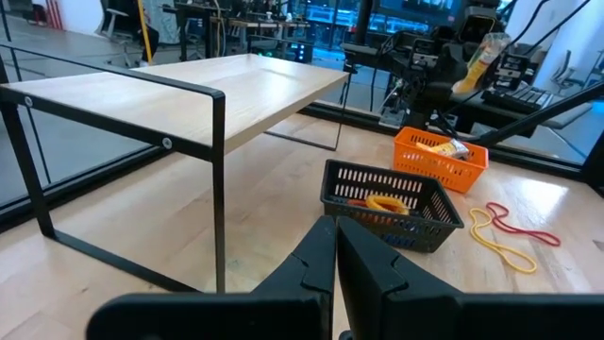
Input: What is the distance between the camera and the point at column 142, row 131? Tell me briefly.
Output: Somewhere near 0.20 m.
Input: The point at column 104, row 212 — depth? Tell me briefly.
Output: Close to 0.35 m.
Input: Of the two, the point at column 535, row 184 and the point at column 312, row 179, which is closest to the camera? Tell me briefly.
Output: Closer: the point at column 312, row 179
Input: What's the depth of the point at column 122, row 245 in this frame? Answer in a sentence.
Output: I'd say 0.31 m.
